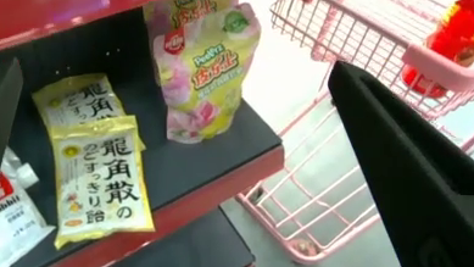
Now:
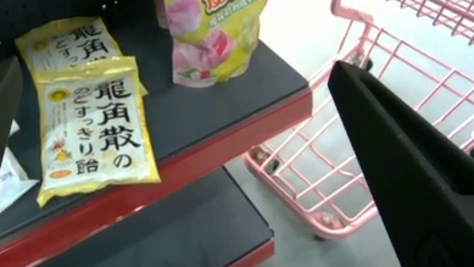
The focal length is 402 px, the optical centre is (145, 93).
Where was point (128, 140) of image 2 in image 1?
[129, 194]
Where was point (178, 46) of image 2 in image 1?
[172, 112]
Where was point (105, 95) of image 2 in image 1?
[110, 152]
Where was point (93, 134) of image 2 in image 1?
[100, 188]
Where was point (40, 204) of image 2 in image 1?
[57, 247]
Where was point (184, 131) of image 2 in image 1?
[175, 184]
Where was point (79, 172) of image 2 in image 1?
[89, 221]
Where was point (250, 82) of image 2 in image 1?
[231, 140]
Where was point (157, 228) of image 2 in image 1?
[151, 253]
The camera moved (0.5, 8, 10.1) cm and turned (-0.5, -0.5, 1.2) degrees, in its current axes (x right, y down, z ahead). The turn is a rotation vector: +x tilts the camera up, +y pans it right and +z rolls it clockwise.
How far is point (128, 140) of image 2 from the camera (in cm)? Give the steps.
In image 1: (129, 194)
Lens distortion: small
Without the rotation = (129, 194) rotated by (0.5, 0.5, -1.2) degrees = (135, 191)
Disparity in y = 191 - 140 = 51 px
Pixels from centre = 191 - 93 = 98 px
Depth = (focal length × move down - pixels from centre × move ahead) / disparity = (402 × 8 - 98 × 10.1) / 51 = (3216 - 989.8) / 51 = 2226.2 / 51 = 43.7 cm
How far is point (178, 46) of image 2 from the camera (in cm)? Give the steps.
In image 1: (172, 112)
Lens distortion: small
Without the rotation = (172, 112) rotated by (0.5, 0.5, -1.2) degrees = (176, 108)
Disparity in y = 108 - 46 = 62 px
Pixels from centre = 108 - 93 = 15 px
Depth = (focal length × move down - pixels from centre × move ahead) / disparity = (402 × 8 - 15 × 10.1) / 62 = (3216 - 151.5) / 62 = 3064.5 / 62 = 49.4 cm
